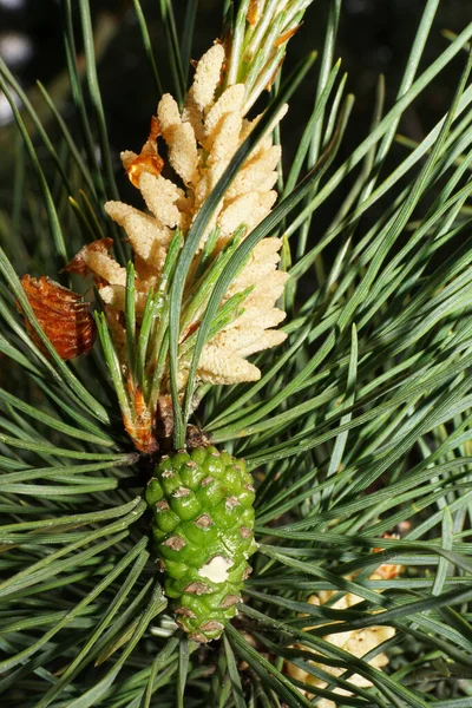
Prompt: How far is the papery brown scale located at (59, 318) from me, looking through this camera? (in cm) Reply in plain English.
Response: Looking through the camera, the papery brown scale located at (59, 318) is about 20.2 cm away.

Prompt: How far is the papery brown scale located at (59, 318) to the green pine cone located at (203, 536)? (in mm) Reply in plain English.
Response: The distance of the papery brown scale located at (59, 318) from the green pine cone located at (203, 536) is about 45 mm.

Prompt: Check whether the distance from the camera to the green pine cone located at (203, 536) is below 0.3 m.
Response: yes

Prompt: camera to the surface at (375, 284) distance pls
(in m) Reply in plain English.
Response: The estimated depth of the surface at (375, 284) from the camera is 0.205 m.

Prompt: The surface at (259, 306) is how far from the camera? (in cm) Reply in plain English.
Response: The camera sees the surface at (259, 306) at a depth of 19.5 cm.

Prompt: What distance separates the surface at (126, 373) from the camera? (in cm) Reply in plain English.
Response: The surface at (126, 373) appears at a camera distance of 20.1 cm.

